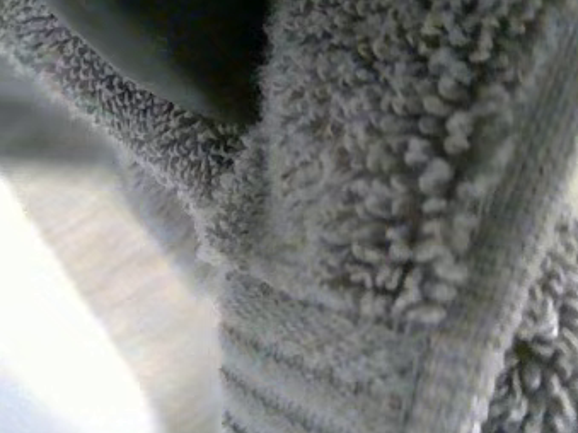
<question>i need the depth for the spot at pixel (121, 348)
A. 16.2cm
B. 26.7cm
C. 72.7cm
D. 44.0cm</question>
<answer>C</answer>
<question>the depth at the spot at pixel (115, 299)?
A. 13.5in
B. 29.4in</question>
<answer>B</answer>
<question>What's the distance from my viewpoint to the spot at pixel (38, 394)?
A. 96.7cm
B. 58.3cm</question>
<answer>B</answer>
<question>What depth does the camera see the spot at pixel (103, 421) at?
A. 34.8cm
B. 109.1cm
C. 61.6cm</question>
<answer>C</answer>
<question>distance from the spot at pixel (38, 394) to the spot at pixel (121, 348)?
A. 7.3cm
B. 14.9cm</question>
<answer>B</answer>
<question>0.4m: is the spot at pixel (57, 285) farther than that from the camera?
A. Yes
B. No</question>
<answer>A</answer>
